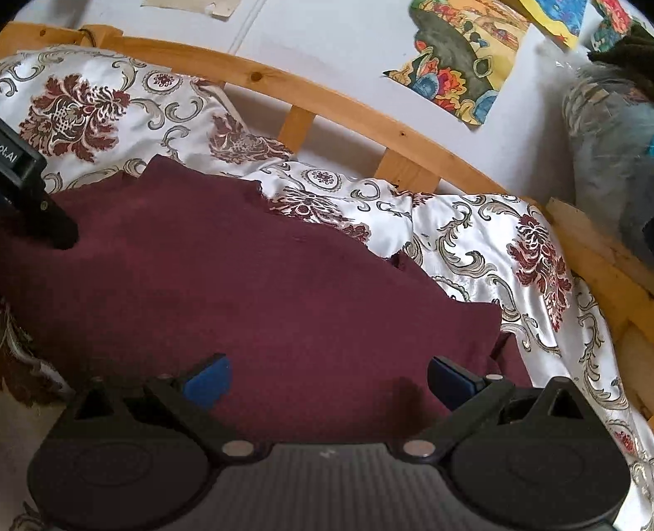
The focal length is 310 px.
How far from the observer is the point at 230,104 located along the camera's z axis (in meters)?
0.48

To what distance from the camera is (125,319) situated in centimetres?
14.3

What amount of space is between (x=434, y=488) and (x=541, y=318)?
34.6 centimetres

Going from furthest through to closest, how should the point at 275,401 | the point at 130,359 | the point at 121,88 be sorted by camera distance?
the point at 121,88, the point at 275,401, the point at 130,359

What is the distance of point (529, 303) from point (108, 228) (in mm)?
434

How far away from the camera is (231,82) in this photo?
0.47 metres

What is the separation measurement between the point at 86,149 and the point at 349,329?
0.36 meters

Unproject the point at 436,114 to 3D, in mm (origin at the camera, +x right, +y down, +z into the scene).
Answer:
(222, -311, 550)

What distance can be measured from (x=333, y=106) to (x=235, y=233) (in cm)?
35.3

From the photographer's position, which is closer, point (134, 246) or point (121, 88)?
point (134, 246)

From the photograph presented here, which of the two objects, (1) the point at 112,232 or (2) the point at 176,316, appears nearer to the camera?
(2) the point at 176,316

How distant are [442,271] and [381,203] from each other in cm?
15.2

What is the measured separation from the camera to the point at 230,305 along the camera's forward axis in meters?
0.19

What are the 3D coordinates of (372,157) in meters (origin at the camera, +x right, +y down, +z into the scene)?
(0.083, -0.202, 0.545)

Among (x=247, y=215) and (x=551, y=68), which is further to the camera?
(x=551, y=68)

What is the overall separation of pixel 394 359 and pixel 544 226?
0.39m

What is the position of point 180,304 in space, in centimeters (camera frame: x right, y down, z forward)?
(-9.0, 2.3, 17.3)

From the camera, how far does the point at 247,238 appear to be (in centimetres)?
25.5

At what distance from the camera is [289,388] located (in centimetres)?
15.7

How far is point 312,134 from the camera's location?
528 mm

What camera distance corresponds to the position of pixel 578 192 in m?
0.45

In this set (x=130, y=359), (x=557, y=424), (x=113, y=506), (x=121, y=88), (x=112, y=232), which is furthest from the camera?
(x=121, y=88)

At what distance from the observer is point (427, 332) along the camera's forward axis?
0.793 feet
